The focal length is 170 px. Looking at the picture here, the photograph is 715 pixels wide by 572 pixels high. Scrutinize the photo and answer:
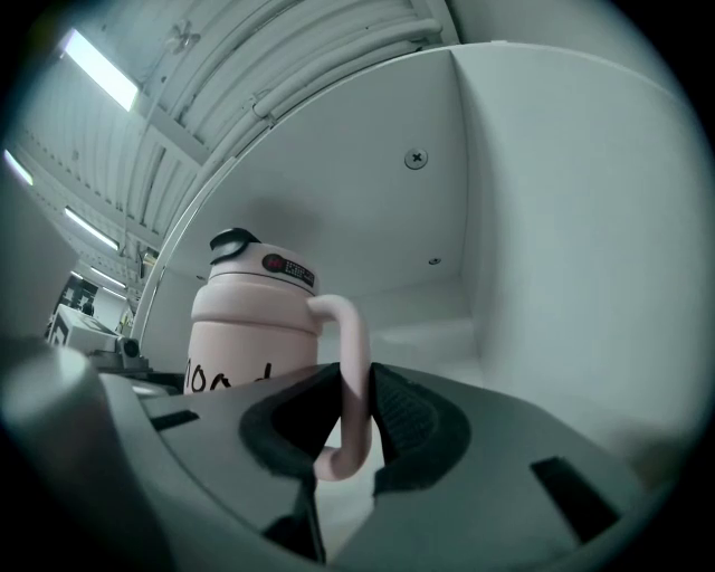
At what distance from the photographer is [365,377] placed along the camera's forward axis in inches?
3.52

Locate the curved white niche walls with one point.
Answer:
[536, 223]

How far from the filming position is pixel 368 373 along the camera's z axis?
0.09m
